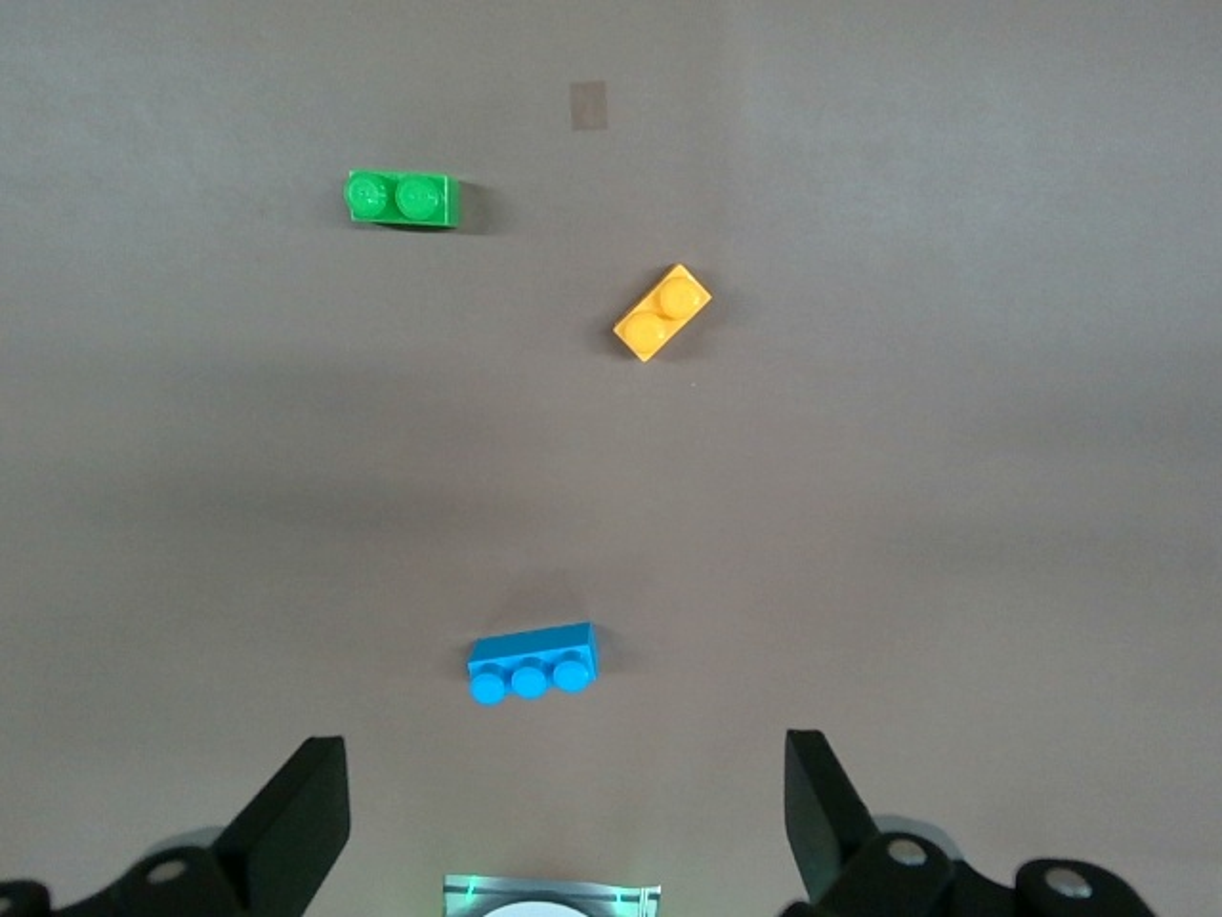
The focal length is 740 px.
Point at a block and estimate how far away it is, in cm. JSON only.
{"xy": [527, 663], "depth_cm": 55.9}
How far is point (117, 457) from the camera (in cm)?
55.9
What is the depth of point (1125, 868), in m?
0.67
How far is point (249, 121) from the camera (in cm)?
49.3
